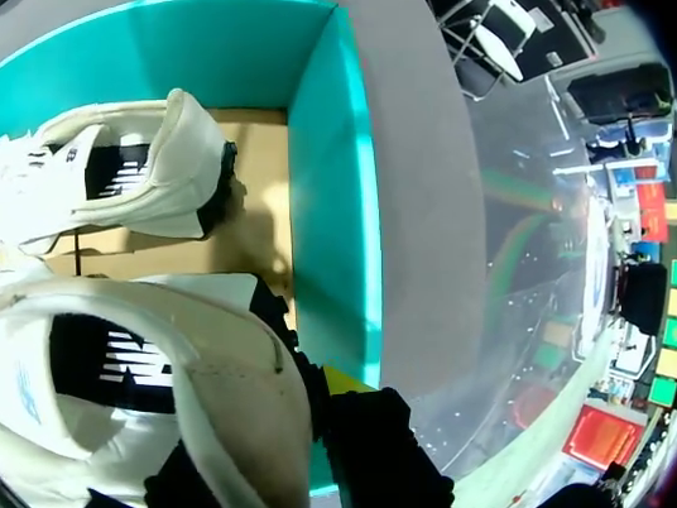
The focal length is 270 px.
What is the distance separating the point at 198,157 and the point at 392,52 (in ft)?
1.090

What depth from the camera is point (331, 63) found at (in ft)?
0.426

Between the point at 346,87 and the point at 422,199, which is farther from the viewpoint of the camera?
the point at 422,199

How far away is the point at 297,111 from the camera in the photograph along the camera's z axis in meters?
0.201

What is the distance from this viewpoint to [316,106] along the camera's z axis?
0.159 metres

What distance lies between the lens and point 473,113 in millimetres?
1334

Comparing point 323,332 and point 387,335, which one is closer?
point 323,332

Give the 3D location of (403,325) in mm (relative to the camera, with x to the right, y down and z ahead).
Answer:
(77, 82, 298)

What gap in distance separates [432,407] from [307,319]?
0.278 metres

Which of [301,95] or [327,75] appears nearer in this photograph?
[327,75]

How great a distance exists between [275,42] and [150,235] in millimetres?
186

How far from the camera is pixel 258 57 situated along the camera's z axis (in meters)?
0.150

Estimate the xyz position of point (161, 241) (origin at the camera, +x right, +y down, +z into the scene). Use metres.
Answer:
(-0.152, -0.012, 0.194)

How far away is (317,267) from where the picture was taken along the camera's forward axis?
0.178m

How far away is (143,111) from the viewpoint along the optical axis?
116 millimetres

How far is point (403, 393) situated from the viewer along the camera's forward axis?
30.3cm

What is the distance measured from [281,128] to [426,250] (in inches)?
8.26
